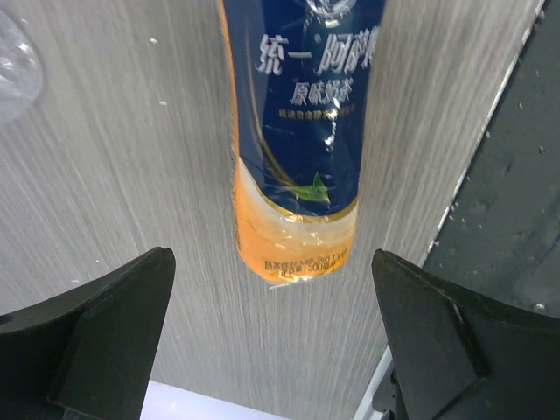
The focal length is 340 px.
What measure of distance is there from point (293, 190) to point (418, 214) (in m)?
0.10

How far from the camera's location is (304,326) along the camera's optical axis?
324 mm

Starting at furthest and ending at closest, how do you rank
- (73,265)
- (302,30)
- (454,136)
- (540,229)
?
1. (73,265)
2. (540,229)
3. (454,136)
4. (302,30)

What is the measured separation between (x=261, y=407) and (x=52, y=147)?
0.44 meters

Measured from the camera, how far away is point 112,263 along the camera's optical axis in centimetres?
33.6

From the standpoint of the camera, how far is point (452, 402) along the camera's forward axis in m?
0.08

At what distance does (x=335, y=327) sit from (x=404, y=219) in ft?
0.47

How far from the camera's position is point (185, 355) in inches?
17.37

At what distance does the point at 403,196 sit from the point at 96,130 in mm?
203

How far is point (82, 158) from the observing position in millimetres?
249

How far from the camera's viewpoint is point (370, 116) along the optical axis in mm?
176

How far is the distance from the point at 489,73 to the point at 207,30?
0.13 m

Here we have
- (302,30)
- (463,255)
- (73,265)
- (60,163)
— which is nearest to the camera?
(302,30)

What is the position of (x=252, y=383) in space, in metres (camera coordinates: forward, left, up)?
(0.449, 0.037, -0.226)

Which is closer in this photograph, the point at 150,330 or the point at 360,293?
the point at 150,330

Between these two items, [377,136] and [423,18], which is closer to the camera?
[423,18]

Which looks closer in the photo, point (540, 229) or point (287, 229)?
point (287, 229)

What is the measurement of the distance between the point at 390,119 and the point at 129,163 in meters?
0.17

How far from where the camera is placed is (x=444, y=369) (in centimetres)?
8.6

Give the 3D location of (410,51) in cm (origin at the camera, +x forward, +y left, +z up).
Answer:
(15.2, -5.8, 7.2)

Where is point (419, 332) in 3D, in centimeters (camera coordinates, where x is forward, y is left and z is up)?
(10.1, -4.1, -3.6)

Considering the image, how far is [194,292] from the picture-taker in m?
0.33

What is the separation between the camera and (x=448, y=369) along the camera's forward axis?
0.09 m
